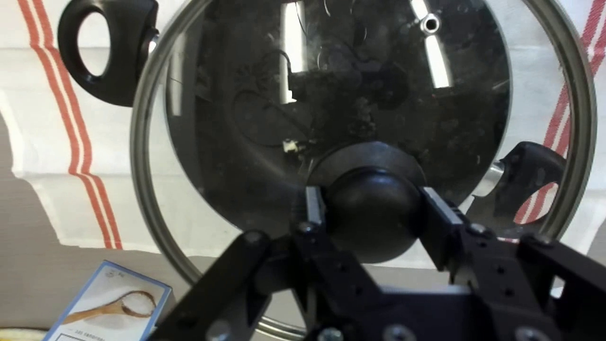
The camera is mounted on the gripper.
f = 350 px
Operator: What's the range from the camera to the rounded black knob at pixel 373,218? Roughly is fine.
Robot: ~15 cm
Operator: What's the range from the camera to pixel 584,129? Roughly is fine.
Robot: ~19 cm
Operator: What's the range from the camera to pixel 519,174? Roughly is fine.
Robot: ~26 cm
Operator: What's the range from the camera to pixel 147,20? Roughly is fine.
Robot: ~24 cm
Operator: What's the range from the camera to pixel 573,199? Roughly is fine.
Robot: ~20 cm
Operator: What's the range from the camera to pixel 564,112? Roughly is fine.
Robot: ~34 cm
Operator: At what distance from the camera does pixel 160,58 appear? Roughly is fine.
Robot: ~18 cm
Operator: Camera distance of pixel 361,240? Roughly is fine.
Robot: ~16 cm
